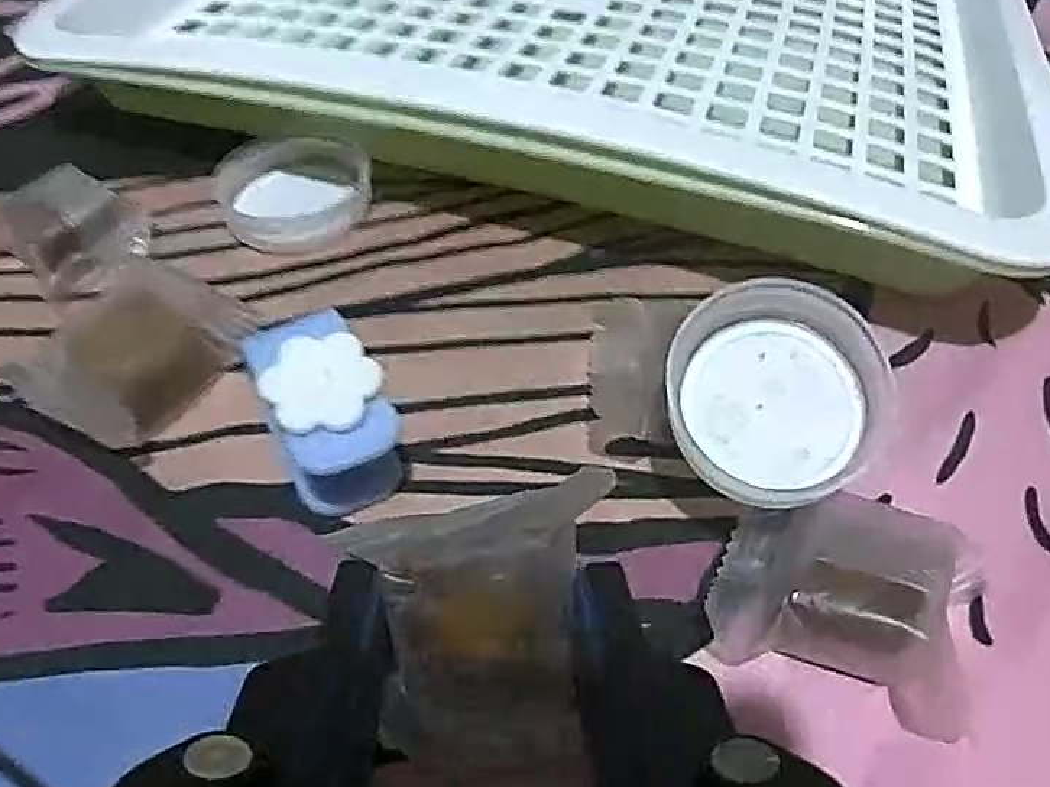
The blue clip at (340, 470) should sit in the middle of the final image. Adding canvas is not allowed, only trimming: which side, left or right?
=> right
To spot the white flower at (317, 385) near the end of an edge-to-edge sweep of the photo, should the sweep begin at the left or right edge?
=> right
